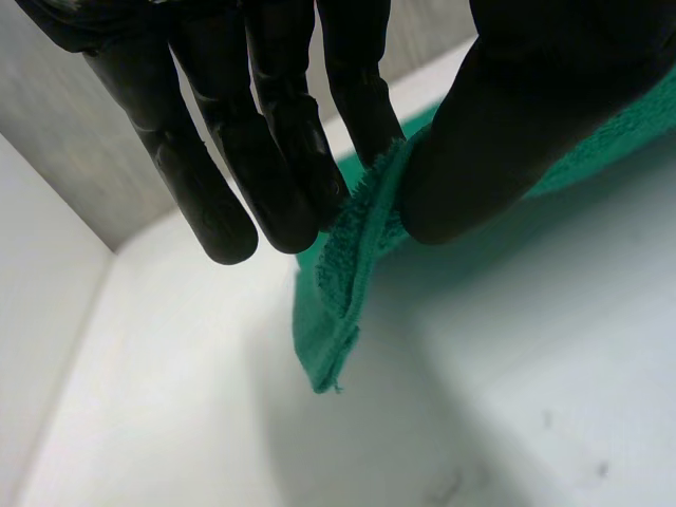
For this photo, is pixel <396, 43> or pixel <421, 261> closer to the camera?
pixel <421, 261>

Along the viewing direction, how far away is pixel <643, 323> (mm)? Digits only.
178

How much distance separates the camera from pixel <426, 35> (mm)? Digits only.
648

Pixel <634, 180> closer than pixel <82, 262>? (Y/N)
Y

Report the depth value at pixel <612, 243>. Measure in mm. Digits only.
220

